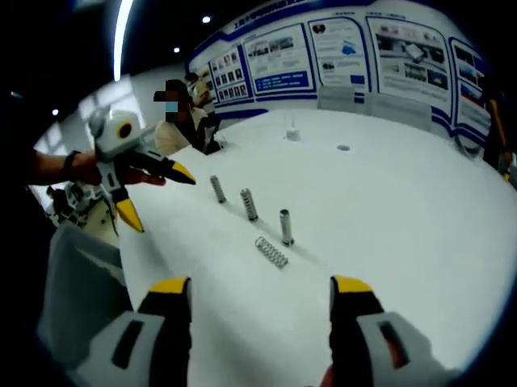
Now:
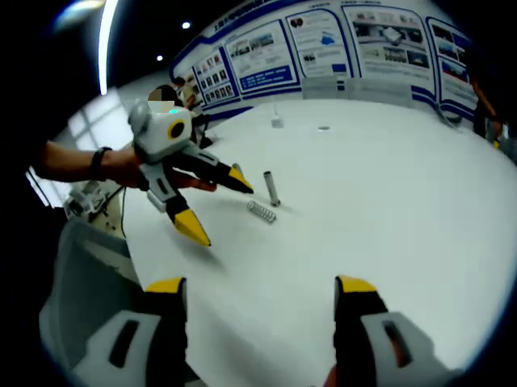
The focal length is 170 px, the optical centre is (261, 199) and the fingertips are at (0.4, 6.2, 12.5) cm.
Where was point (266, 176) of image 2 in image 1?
[282, 214]
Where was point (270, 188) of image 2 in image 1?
[284, 225]
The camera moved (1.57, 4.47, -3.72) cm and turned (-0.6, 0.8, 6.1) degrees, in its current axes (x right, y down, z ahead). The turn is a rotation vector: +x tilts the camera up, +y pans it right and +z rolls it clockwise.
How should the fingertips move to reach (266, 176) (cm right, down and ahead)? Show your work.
Match in image 1: (282, 214)
Lens distortion: small
Corrected for the turn = (282, 214) rotated by (0.6, -0.8, -6.1) degrees = (281, 210)
Parallax in y = 210 - 176 = 34 px
Pixels from centre = 210 - 199 = 11 px
Depth = (focal length * move down - pixels from centre * move ahead) / parallax = (170 * 4.47 - 11 * (-3.72)) / 34 = (759.9 - (-40.92)) / 34 = 800.82 / 34 = 23.6 cm
Right of the camera = (x - centre x) * depth / focal length = (266 - 261) * 23.6 / 170 = 0.7 cm
Down from the camera = (y - centre y) * depth / focal length = (176 - 199) * 23.6 / 170 = -3.2 cm
Offset = (right, down, depth) - fingertips = (0.7, -3.2, 23.6) - (0.4, 6.2, 12.5) = (0.3, -9.4, 11.1) cm
Would closing now pinch that exact spot? no
